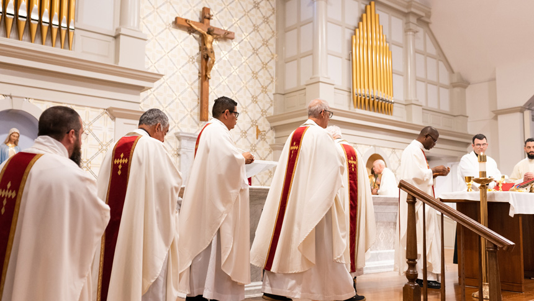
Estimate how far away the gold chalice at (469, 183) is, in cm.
518.4
